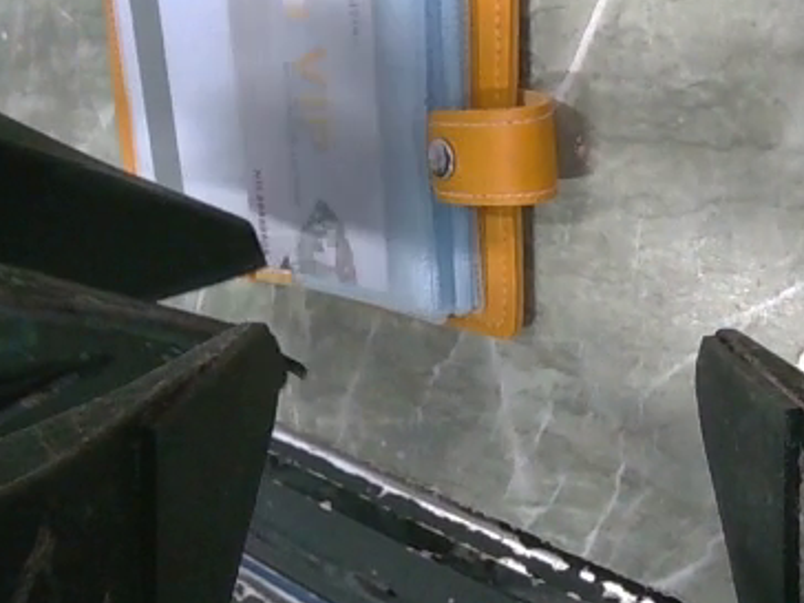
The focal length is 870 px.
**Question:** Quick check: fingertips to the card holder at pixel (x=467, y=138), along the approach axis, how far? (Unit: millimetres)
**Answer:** 60 mm

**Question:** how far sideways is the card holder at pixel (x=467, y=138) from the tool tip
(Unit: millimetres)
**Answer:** 9 mm left

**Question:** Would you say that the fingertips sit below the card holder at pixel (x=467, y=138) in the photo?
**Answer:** yes

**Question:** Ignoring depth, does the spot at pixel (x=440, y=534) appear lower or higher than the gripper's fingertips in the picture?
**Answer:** lower

